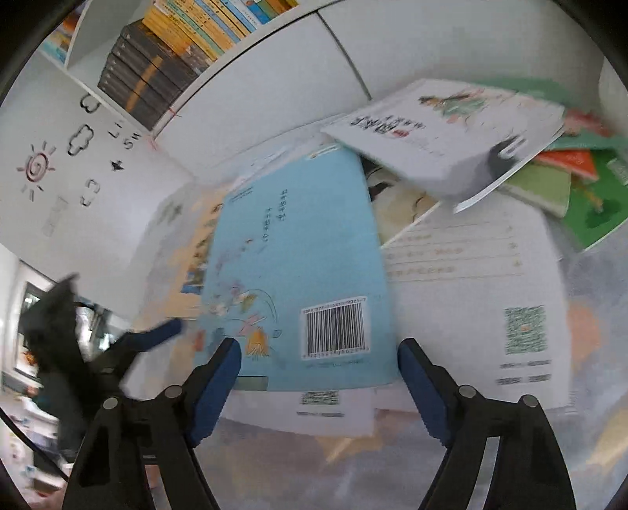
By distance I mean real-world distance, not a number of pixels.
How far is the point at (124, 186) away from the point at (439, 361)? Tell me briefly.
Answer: It's about 1784 millimeters.
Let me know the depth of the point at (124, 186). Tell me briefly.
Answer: Its depth is about 1140 millimeters.
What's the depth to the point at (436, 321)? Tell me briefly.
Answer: Roughly 120 millimeters.
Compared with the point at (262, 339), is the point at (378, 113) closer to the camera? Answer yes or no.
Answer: no
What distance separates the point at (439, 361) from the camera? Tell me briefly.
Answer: Estimated at 109 millimeters.
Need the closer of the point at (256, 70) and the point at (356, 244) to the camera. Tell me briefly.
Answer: The point at (356, 244) sits closer.
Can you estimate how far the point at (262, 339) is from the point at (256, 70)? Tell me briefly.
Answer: Close to 361 millimeters.
